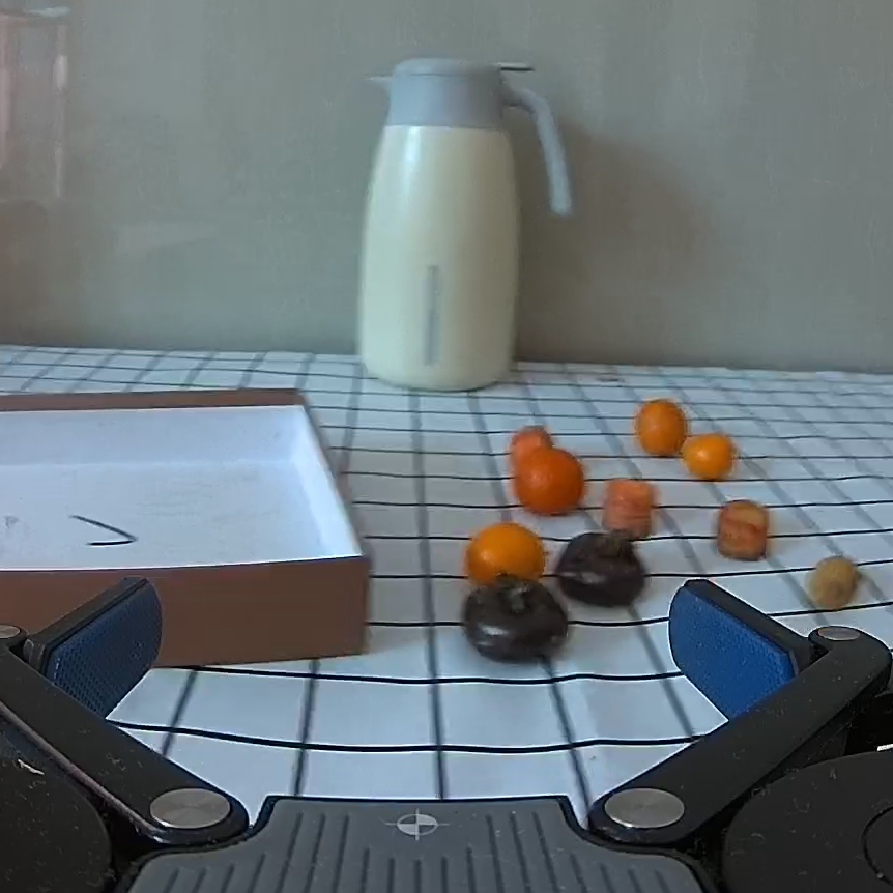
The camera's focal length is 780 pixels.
In a camera coordinate system whose z axis points into the scene, would the dark fruit @ 513,621 sit at a lower z than the cream thermos jug?
(A) no
(B) yes
B
Would the dark fruit @ 513,621 take up less of the picture if it were relocated to the cream thermos jug's position?
(A) yes
(B) no
A
